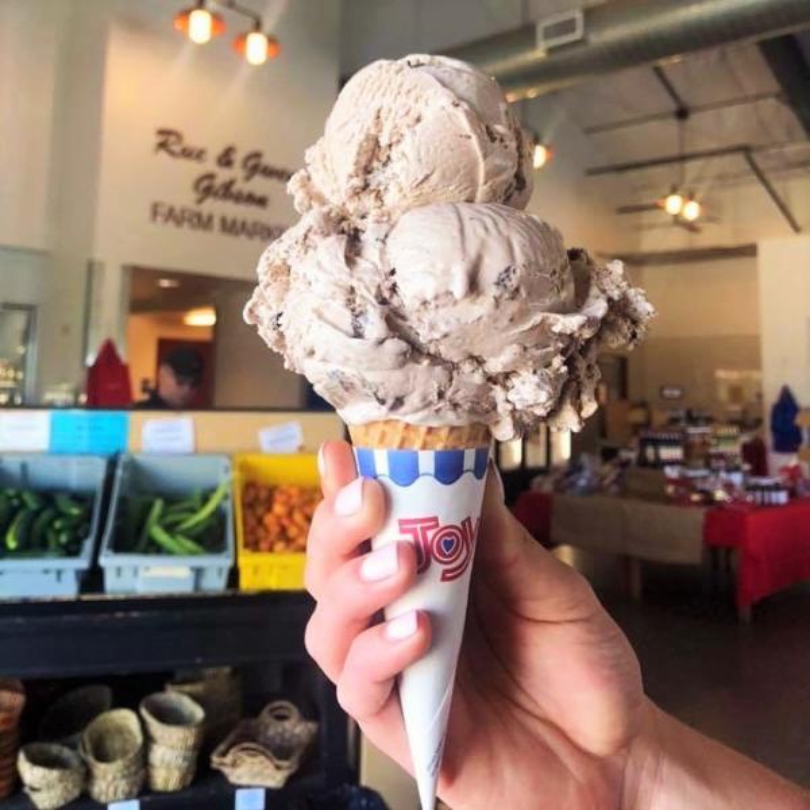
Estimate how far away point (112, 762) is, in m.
2.100
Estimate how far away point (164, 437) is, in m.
2.523
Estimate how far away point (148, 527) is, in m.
2.248
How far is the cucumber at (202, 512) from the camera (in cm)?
232.8
